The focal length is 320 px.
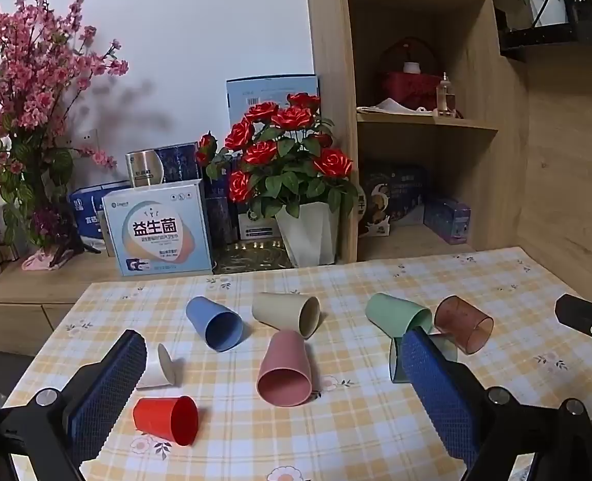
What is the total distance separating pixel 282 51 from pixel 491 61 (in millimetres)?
633

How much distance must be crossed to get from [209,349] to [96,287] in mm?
415

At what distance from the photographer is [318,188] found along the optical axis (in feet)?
2.110

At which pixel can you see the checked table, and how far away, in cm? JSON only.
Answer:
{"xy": [325, 453], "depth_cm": 31.4}

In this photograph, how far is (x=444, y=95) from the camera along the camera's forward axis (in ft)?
2.360

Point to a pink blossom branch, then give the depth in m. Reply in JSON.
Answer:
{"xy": [17, 104], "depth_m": 0.600}

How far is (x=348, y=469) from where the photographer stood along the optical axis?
0.290 meters

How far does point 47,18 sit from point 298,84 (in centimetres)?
91.9

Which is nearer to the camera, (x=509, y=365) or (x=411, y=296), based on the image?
(x=509, y=365)

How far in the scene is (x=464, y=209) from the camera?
2.826ft

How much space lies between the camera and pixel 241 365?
1.522ft

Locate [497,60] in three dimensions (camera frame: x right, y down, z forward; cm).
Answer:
(53.7, -46.3, 60.2)

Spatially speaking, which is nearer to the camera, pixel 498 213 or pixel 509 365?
pixel 509 365

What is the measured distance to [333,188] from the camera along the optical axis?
65.8 cm

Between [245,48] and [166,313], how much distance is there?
811 mm

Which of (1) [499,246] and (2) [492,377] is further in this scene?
(1) [499,246]

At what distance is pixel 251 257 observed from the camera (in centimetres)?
87.8

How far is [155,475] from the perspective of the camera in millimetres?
269

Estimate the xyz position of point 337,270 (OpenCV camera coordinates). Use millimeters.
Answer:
(98, 70, 740)
